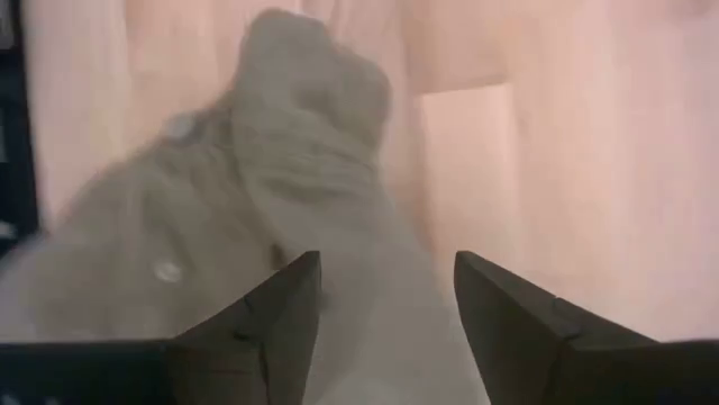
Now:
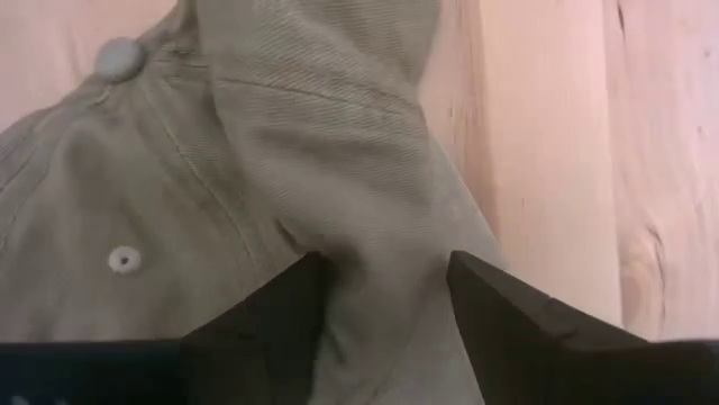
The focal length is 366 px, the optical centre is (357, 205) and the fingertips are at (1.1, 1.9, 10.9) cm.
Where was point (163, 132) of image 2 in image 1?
[207, 180]
